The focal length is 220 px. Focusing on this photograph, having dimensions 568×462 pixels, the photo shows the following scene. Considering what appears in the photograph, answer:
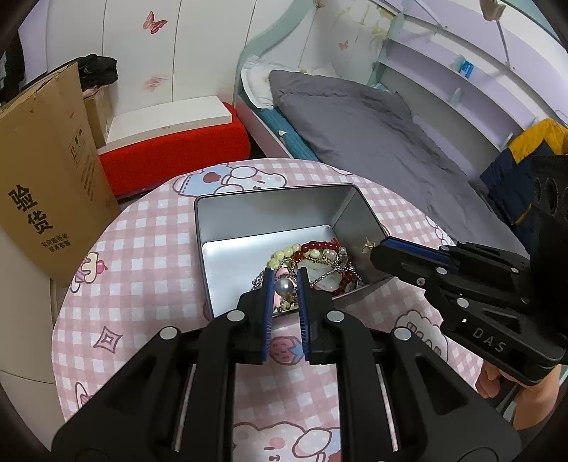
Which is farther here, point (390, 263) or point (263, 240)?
point (263, 240)

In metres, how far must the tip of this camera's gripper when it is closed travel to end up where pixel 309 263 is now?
0.066

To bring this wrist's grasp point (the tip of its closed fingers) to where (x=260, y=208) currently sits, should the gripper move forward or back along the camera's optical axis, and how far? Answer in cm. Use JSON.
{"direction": "forward", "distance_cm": 5.1}

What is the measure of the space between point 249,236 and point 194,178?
0.102 metres

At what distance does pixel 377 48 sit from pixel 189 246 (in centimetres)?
192.4

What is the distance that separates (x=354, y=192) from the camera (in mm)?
197

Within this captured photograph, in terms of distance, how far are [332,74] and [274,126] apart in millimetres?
782

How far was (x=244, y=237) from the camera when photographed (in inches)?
8.35

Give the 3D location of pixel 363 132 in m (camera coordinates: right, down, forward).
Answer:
(0.349, -0.387, 0.888)

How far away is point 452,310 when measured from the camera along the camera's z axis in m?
0.072

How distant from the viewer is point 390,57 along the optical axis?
4.198 feet

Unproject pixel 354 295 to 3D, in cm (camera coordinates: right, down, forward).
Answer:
(5.0, 5.5, 14.7)

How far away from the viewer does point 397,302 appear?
0.666ft

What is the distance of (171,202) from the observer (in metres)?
0.218

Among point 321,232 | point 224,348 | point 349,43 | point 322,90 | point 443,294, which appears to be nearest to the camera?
point 224,348

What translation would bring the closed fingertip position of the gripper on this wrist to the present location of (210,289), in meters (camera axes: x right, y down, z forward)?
(-0.064, 0.025, 0.043)

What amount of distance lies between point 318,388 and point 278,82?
1162mm

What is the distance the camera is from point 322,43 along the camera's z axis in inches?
42.87

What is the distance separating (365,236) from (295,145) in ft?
2.370

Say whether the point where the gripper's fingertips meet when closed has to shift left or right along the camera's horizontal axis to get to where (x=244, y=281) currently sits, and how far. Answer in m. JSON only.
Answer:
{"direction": "left", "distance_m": 0.036}

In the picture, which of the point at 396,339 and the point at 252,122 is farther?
the point at 252,122

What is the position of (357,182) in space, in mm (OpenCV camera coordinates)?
(108, -54, 314)

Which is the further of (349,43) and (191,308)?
(349,43)

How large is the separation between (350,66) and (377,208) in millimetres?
1576

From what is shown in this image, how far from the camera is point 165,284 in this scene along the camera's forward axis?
0.165 m

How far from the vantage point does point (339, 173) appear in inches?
12.42

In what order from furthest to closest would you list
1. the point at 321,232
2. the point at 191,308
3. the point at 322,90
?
the point at 322,90
the point at 321,232
the point at 191,308
